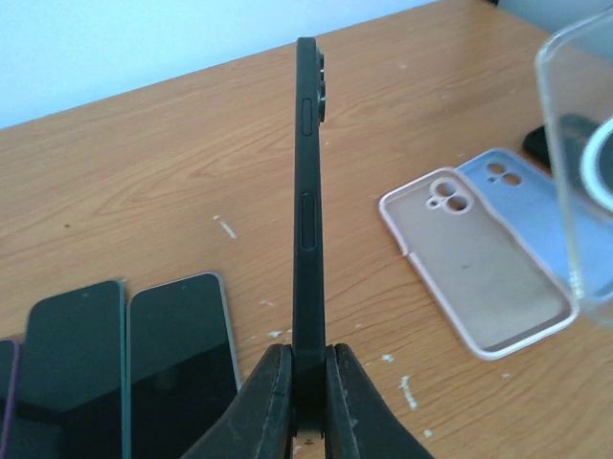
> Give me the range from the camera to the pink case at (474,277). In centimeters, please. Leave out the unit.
27.3
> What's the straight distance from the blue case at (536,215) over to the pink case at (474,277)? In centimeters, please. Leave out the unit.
9.0
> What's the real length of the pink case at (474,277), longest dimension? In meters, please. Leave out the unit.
0.154
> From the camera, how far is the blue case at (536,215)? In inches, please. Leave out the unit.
12.1
